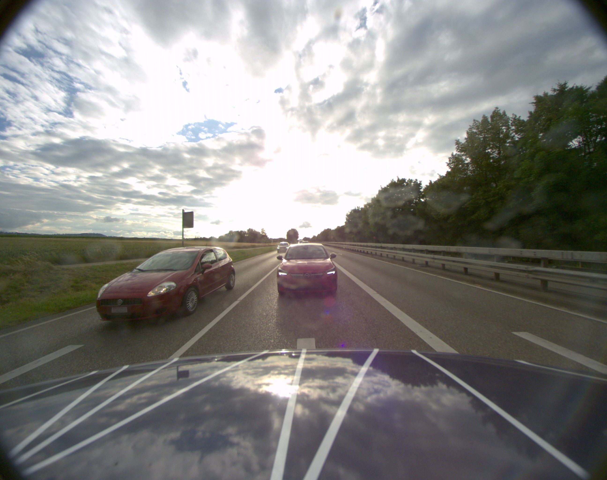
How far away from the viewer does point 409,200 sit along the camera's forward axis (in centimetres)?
3775

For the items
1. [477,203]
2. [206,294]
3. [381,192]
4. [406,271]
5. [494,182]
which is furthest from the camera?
[381,192]

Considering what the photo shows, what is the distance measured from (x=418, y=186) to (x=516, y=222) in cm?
2396

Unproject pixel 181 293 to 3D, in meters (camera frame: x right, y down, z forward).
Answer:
(-2.53, 1.05, 4.38)

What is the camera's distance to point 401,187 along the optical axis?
4093cm

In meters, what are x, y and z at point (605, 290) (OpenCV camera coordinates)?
(5.73, 0.92, 4.06)

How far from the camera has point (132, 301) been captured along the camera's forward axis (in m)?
3.84

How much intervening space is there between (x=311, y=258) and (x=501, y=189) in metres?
18.6

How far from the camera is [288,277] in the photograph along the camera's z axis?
5549 millimetres

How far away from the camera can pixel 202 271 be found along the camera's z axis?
5.43 metres

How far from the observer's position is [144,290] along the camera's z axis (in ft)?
13.5

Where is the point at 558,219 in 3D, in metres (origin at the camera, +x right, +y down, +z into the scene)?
(17.81, -1.57, 14.96)

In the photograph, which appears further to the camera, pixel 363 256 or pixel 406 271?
pixel 363 256

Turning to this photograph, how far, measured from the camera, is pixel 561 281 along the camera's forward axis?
15.4 feet

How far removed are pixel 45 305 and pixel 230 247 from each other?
4084cm

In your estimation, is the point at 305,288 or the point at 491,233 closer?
the point at 305,288

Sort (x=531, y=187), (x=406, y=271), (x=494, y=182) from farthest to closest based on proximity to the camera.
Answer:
(x=494, y=182) > (x=531, y=187) > (x=406, y=271)

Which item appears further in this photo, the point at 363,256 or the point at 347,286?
the point at 363,256

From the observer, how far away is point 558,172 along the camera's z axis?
13084 mm

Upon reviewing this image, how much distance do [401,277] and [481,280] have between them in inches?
105

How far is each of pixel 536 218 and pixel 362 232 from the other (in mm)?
51594

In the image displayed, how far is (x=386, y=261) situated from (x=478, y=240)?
52.5 ft

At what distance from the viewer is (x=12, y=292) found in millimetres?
7177
